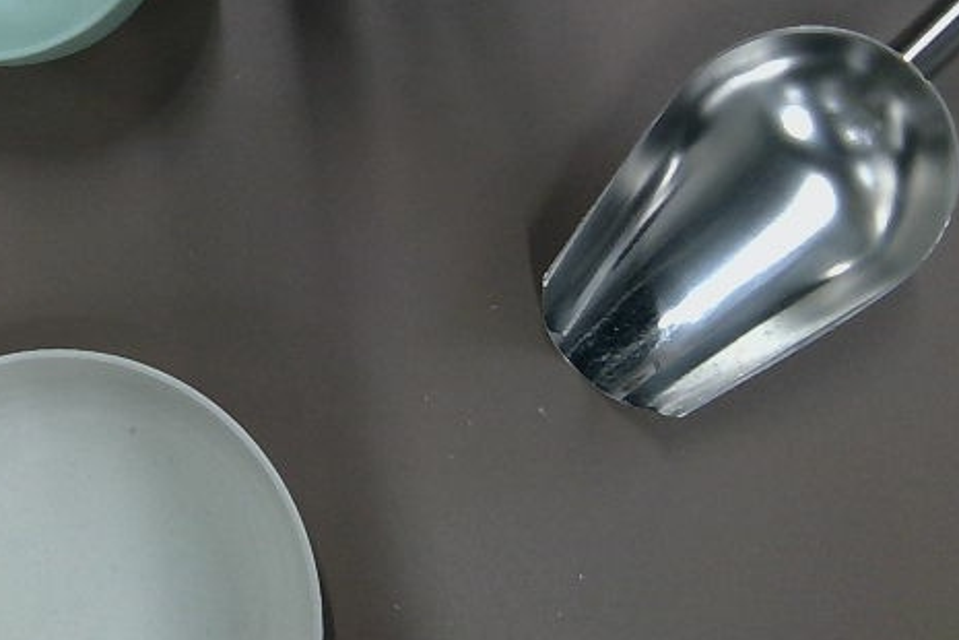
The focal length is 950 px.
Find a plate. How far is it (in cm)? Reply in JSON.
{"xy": [60, 577], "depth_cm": 37.4}
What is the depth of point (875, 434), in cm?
34.8
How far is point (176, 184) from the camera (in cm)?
38.0
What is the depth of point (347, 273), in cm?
37.1
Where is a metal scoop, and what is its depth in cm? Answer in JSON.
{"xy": [788, 188], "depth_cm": 33.0}
